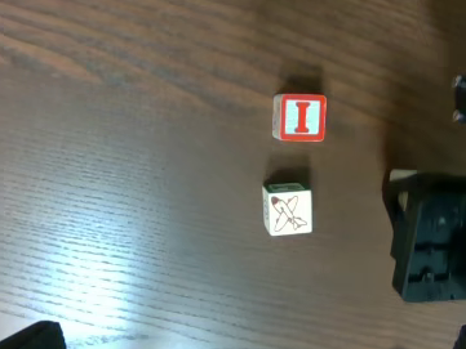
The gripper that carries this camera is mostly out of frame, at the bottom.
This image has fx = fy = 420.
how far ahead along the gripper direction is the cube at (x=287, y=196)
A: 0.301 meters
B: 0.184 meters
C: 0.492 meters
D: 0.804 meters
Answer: B
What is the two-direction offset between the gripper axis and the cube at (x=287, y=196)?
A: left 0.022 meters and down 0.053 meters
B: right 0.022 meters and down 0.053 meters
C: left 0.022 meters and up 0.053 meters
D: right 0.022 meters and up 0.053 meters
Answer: B
